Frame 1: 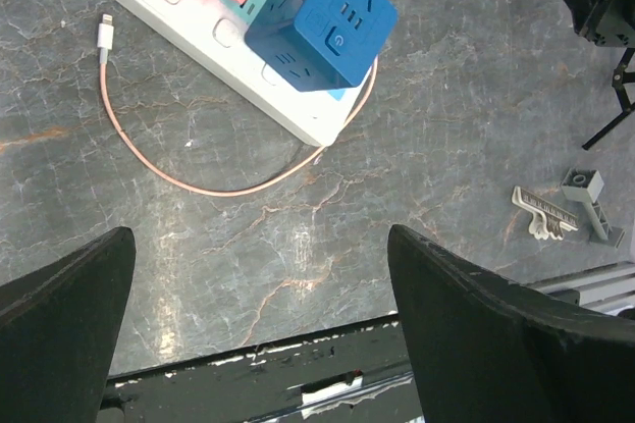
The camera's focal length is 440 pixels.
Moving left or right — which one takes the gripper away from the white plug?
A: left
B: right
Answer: B
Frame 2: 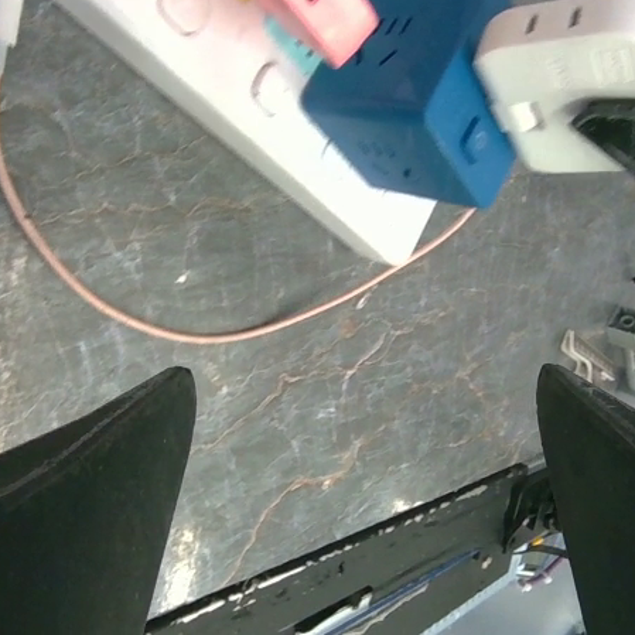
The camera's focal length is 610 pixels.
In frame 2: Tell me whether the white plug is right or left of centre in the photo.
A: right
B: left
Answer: A
